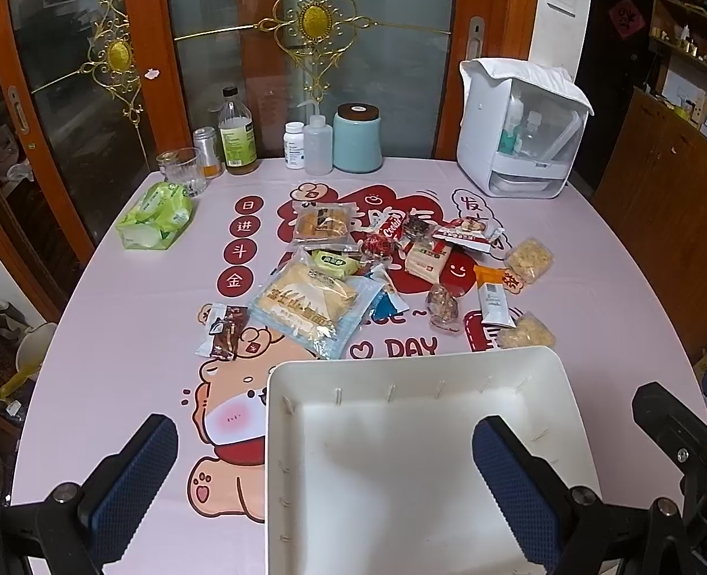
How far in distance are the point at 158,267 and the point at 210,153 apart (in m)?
0.302

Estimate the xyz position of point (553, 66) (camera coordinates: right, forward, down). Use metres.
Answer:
(0.500, 0.635, -0.550)

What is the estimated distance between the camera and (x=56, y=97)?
56.4cm

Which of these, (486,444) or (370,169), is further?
(370,169)

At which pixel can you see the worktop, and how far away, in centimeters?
(135, 332), 43.2 centimeters

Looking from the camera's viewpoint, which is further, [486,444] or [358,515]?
[358,515]

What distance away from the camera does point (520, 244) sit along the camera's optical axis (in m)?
0.579

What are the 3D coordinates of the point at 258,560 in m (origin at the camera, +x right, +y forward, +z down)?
(-0.088, 0.261, 0.268)

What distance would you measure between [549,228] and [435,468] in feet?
1.868

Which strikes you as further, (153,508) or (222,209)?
(222,209)

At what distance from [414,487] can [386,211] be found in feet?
1.579

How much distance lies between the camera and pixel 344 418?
1.227 ft

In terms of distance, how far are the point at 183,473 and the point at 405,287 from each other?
0.390 m

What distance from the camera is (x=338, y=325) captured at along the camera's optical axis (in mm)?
442

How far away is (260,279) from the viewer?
1.683ft

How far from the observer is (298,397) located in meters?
0.368

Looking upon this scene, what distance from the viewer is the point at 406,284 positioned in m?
0.525

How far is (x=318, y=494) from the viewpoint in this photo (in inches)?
12.37
